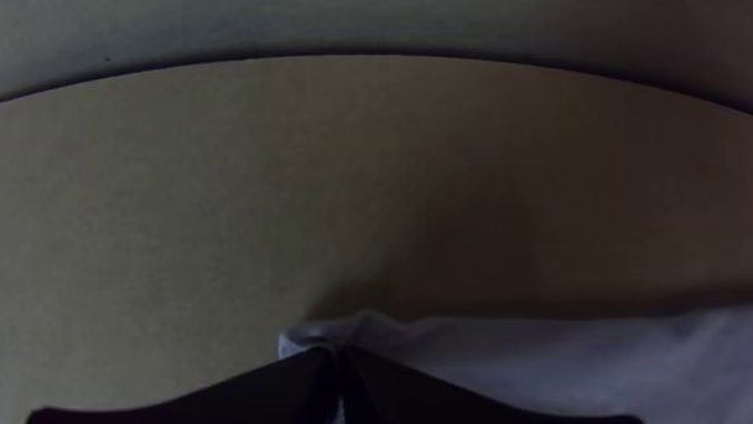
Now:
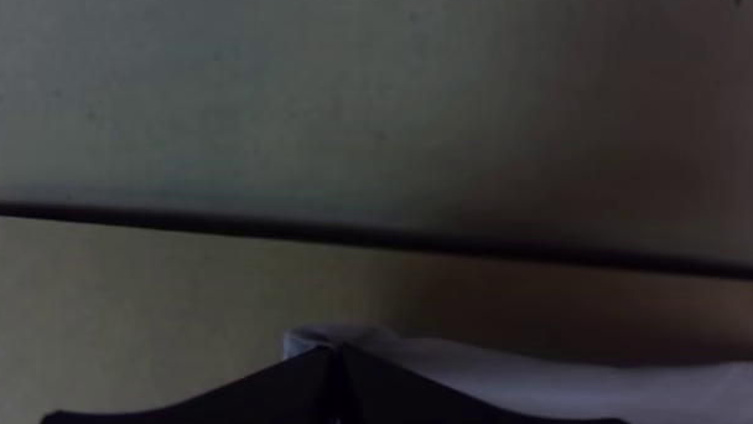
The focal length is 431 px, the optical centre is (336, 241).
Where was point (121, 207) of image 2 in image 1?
[171, 55]
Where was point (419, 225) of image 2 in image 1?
[535, 42]
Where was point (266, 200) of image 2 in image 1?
[357, 14]
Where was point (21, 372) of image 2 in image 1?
[53, 262]
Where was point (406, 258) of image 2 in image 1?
[533, 71]
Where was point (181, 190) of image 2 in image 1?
[249, 14]
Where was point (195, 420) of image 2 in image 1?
on the gripper
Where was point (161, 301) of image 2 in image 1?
[236, 136]
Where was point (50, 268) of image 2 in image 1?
[85, 130]
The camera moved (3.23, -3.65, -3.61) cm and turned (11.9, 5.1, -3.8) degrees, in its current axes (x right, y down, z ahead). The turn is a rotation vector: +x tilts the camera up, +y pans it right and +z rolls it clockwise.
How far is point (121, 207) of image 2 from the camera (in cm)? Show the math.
Same point in image 1: (171, 55)
Lens distortion: too large to triangulate
Depth by eye ≈ 22.3 cm
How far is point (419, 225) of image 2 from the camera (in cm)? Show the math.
Same point in image 1: (535, 42)
Lens distortion: too large to triangulate
Depth by eye ≈ 20.8 cm
